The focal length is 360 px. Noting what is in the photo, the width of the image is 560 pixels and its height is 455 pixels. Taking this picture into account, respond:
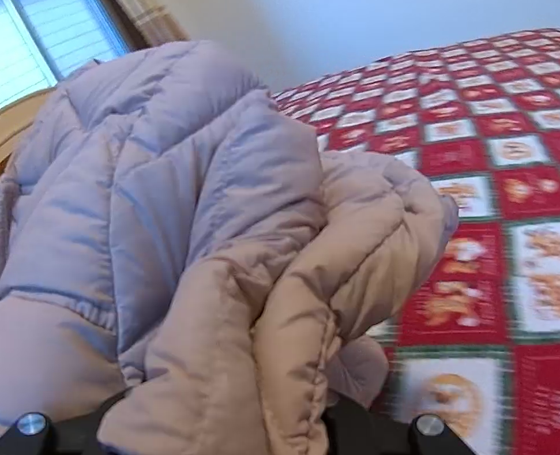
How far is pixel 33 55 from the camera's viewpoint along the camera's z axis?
4.178ft

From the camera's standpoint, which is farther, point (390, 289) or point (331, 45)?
point (331, 45)

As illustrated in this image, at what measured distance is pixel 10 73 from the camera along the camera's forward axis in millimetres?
1176

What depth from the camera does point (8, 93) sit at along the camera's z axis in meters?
1.174

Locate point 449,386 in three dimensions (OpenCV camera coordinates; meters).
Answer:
(0.123, 0.107, 0.210)

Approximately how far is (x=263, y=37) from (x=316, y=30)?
1.115 ft

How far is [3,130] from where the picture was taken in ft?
3.341

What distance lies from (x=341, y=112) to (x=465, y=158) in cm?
44.8

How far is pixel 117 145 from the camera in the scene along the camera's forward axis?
0.418ft

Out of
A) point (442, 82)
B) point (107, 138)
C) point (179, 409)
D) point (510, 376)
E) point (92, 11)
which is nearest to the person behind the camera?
point (179, 409)

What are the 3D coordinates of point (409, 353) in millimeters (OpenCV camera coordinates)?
(102, 94, 248)

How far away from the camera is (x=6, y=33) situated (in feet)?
3.741

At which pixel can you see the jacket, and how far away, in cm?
(179,216), 11.6 cm

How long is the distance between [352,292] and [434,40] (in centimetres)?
215.7

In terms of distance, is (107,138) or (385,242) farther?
(107,138)

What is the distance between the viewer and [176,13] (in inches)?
73.71

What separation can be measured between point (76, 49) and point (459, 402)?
2083mm

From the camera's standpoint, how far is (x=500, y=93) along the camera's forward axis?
0.560 m
